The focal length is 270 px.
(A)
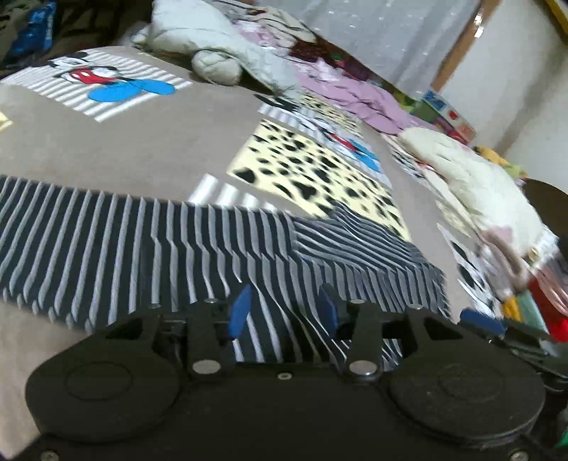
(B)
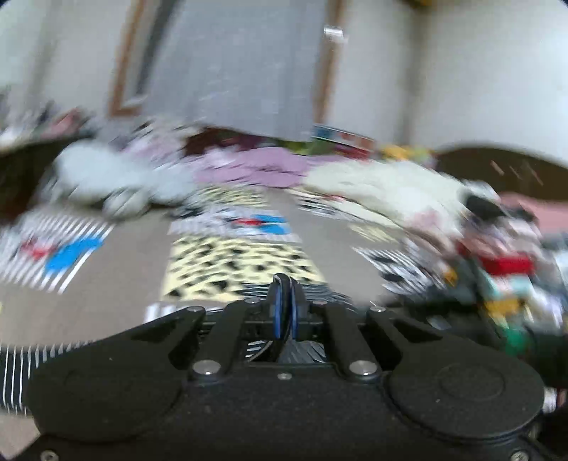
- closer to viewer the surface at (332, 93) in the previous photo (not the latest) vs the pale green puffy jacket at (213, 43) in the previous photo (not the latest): the pale green puffy jacket at (213, 43) in the previous photo (not the latest)
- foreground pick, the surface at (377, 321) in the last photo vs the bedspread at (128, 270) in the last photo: the surface at (377, 321) in the last photo
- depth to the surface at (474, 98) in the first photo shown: 1307 millimetres
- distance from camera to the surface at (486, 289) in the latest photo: 247 millimetres
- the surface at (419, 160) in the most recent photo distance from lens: 1595 millimetres
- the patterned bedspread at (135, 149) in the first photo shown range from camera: 250 millimetres
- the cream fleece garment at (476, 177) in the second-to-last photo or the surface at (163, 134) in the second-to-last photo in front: the surface at (163, 134) in the second-to-last photo
